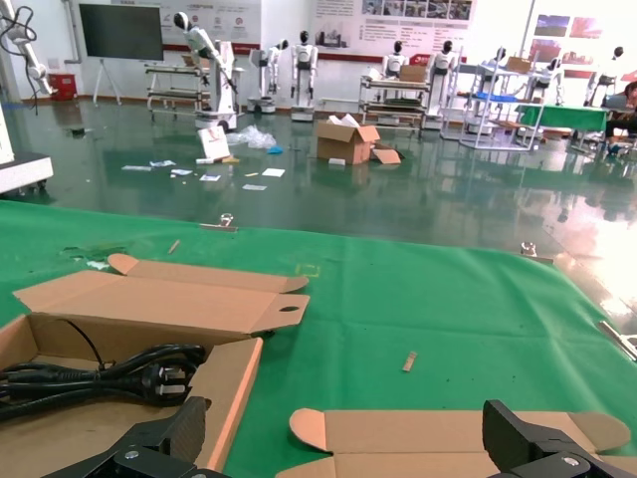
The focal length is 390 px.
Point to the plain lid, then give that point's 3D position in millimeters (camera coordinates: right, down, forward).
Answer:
[449, 433], at (118, 176, 356)

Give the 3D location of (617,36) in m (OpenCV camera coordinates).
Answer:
(3.746, -2.590, 4.870)

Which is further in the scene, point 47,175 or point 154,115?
point 154,115

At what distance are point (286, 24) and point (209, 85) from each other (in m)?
1.634

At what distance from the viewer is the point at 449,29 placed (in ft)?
17.510

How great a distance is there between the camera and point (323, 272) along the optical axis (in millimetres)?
621

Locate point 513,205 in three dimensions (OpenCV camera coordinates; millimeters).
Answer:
(1717, -321, 3463)

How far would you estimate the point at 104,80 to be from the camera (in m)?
5.746

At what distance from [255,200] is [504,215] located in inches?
81.30

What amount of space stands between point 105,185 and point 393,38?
4.378 metres

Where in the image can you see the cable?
(128,371)

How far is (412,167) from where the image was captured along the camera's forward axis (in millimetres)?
4198

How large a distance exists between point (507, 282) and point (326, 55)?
227.15 inches

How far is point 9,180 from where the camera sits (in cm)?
252.1

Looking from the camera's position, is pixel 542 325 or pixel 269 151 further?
pixel 269 151

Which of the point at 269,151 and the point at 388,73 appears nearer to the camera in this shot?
the point at 269,151

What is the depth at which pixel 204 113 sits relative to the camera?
4939mm

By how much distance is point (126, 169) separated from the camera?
3.570 m

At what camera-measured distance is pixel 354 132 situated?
401.2 centimetres
